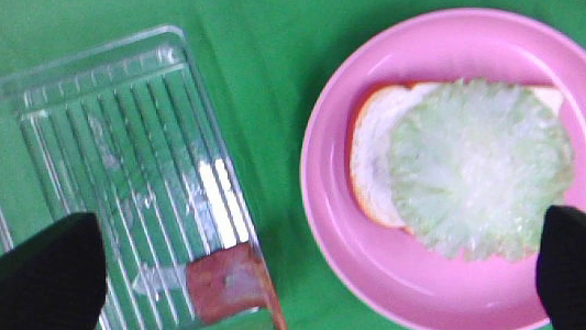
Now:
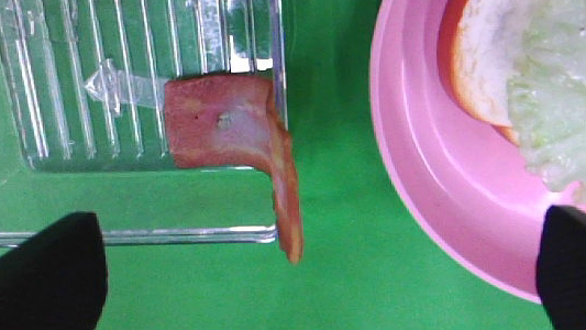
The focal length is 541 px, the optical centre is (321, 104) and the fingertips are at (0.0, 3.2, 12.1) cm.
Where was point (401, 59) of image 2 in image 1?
[326, 204]
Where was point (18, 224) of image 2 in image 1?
out of view
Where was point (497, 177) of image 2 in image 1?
[418, 262]
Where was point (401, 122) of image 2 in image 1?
[341, 245]
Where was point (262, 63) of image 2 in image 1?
[243, 236]
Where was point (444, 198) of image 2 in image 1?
[389, 288]
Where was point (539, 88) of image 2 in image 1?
[410, 197]
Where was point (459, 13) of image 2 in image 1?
[349, 168]
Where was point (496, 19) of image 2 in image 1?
[370, 165]
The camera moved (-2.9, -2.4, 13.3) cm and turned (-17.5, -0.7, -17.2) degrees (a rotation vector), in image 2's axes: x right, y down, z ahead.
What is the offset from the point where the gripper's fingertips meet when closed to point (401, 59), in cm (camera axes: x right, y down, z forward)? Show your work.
In image 1: (326, 204)
Lens distortion: small
Without the rotation = (326, 204) rotated by (17.5, 0.7, 17.2) degrees = (328, 38)
Shift in x = 328 - 401 = -73 px
Pixels from centre = 328 - 321 = 7 px
Depth = (focal length · move right - pixels from centre · move ahead) / shift = (541 · (-2.9) - 7 · 13.3) / (-73) = (-1568.9 - 93.1) / (-73) = -1662 / (-73) = 22.8 cm
Right of the camera = (x - centre x) · depth / focal length = (401 - 321) · 22.8 / 541 = 3.4 cm
Down from the camera = (y - centre y) · depth / focal length = (59 - 104) · 22.8 / 541 = -1.9 cm
From the fingertips = (right, down, depth) - fingertips = (3.4, -1.9, 22.8) - (0.0, 3.2, 12.1) = (3.4, -5.1, 10.7) cm
Would the fingertips close on that exact spot? no
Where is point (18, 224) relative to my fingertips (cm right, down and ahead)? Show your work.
In image 1: out of view, so can't triangulate
Depth by eye ≈ 26.3 cm
Right of the camera ≈ -14.5 cm
Down from the camera ≈ 5.8 cm
From the fingertips = (right, down, depth) - fingertips = (-14.5, 5.8, 26.3) - (0.0, 3.2, 12.1) = (-14.5, 2.6, 14.2) cm
Would the fingertips close on that exact spot? no
